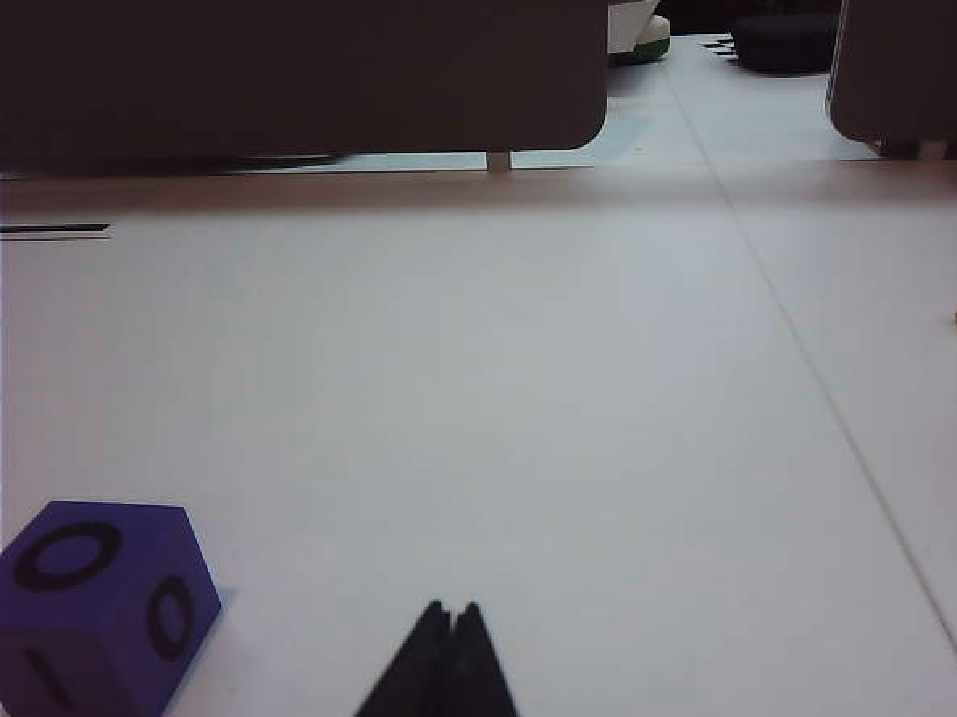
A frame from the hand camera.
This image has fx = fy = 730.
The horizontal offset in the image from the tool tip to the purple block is 11.8 cm to the left.
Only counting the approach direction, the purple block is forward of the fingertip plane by 8.5 cm.
